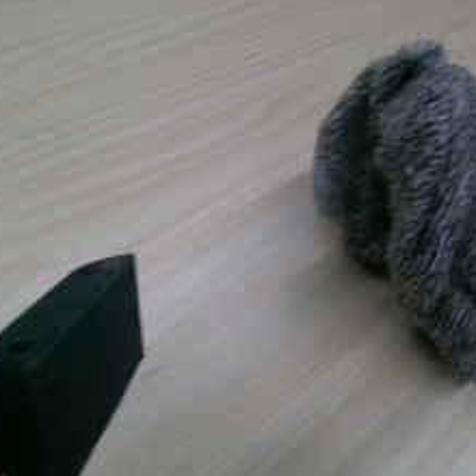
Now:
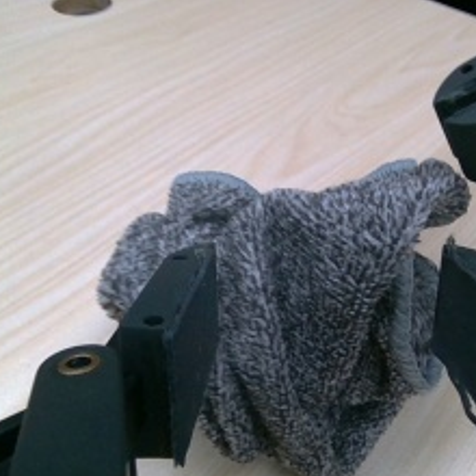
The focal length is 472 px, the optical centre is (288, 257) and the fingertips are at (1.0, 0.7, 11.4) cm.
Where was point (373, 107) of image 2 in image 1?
[473, 47]
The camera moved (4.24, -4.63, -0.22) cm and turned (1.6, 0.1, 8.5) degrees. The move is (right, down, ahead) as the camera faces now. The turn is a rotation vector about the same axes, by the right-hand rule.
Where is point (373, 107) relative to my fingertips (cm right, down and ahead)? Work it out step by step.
In image 1: (473, 47)
Lens distortion: small
Corrected for the turn = (473, 47) rotated by (-1.6, -0.1, -8.5) degrees = (438, 38)
Parallax in y = 38 - 107 = -69 px
Pixels from centre = 38 - 257 = -219 px
Depth = (focal length × move down - pixels from centre × move ahead) / parallax = (472 × (-4.63) - (-219) × (-0.22)) / (-69) = (-2185.36 - 48.18) / (-69) = -2233.54 / (-69) = 32.4 cm
Right of the camera = (x - centre x) × depth / focal length = (373 - 288) × 32.4 / 472 = 5.8 cm
Down from the camera = (y - centre y) × depth / focal length = (107 - 257) × 32.4 / 472 = -10.3 cm
From the fingertips = (right, down, depth) - fingertips = (5.8, -10.3, 32.4) - (1.0, 0.7, 11.4) = (4.8, -11.0, 21.0) cm
Between the fingers? no
